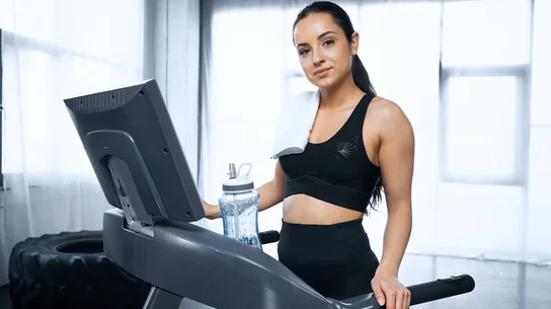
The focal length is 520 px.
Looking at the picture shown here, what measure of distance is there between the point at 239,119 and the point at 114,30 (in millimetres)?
1378

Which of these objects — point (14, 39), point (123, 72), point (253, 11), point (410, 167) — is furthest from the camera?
point (253, 11)

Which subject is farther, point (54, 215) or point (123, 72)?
point (123, 72)

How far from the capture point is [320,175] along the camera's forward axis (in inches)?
42.8

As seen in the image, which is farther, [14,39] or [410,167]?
[14,39]

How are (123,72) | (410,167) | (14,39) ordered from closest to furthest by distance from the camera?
(410,167), (14,39), (123,72)

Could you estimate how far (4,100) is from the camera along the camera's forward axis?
2.89 meters

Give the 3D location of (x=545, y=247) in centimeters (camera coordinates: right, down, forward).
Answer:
(214, 74, 412)

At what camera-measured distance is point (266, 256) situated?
0.73m

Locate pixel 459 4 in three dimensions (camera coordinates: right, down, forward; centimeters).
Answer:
(151, -123, 425)

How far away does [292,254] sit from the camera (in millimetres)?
1124

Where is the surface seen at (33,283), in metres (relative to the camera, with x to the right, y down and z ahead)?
(-1.15, 0.61, 2.45)

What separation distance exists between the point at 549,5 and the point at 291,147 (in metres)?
3.85

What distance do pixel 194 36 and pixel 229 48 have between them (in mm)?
332

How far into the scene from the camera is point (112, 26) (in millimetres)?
3789

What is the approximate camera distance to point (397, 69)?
4.32m

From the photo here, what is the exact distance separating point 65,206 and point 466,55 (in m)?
3.26

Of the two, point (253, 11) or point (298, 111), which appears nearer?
point (298, 111)

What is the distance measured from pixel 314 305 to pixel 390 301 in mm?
155

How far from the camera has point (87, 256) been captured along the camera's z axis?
242cm

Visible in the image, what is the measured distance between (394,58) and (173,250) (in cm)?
388

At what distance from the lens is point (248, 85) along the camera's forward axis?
467 cm

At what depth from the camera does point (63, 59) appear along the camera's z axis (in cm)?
320
